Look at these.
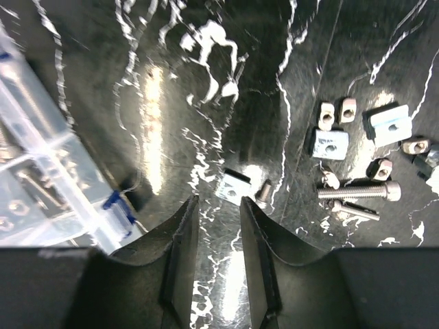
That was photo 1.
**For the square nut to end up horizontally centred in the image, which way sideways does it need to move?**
left

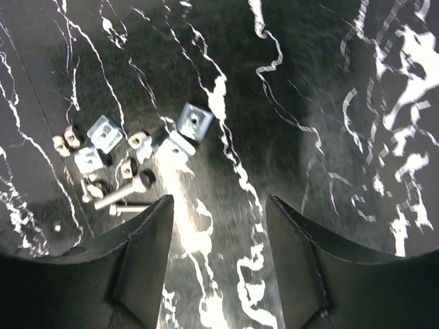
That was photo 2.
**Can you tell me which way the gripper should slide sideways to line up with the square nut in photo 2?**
left

